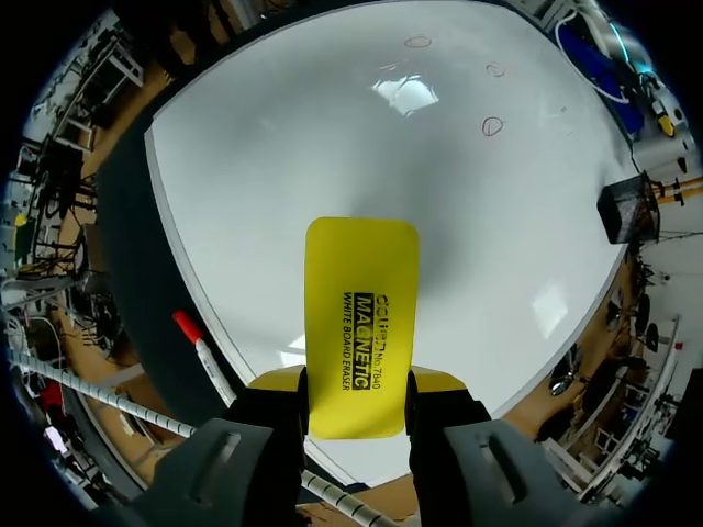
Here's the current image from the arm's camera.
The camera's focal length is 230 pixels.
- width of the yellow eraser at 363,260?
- 0.043 m
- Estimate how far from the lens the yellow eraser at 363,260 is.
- 0.091 m
